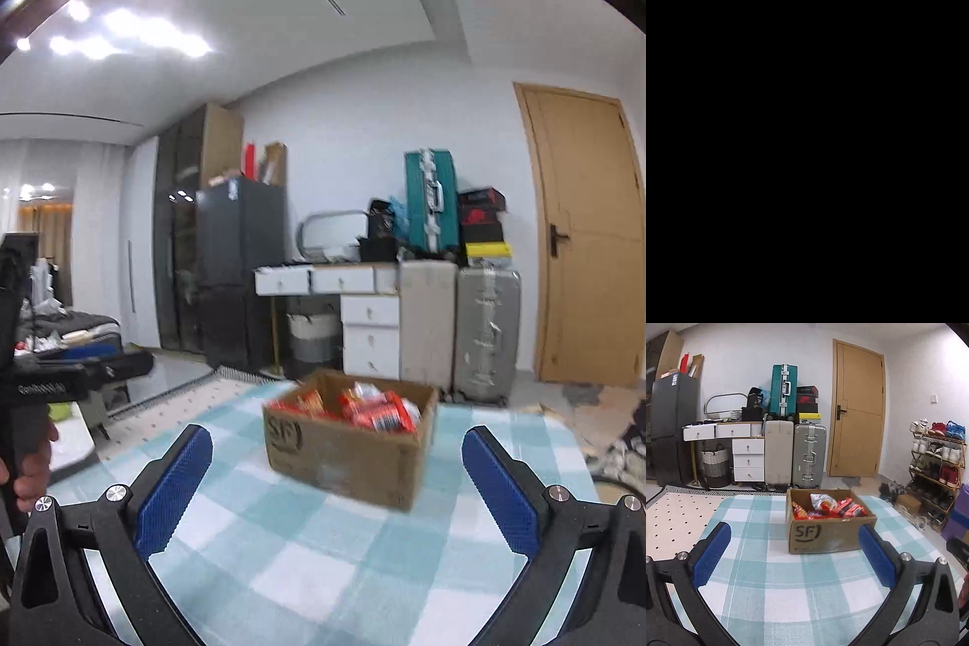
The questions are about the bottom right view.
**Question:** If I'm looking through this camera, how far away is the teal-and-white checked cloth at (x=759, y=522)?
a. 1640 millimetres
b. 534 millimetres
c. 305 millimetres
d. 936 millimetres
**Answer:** b

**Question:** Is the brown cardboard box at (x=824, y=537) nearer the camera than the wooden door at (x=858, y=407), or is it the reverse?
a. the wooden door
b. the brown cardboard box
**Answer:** b

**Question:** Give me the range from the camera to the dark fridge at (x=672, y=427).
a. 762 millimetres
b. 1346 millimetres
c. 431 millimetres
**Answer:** b

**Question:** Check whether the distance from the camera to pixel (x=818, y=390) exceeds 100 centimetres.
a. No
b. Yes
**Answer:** b

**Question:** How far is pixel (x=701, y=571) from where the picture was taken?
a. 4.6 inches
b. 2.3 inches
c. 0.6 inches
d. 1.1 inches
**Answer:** b

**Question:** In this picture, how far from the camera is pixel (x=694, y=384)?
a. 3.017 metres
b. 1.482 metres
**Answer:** b

